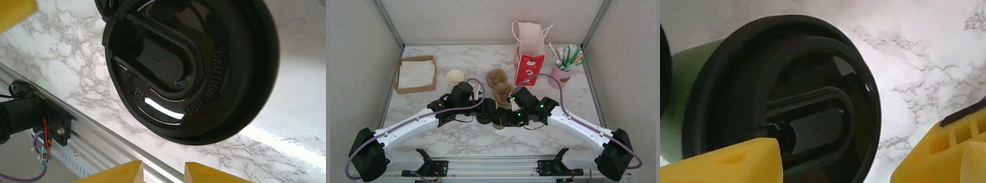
Operator check: the takeout coffee at x=787, y=124 left or right of TCP? Reply in plain English.
left
Checking: how far is the takeout coffee at x=787, y=124 from my camera right now? Reply in plain English.
14 cm, roughly.
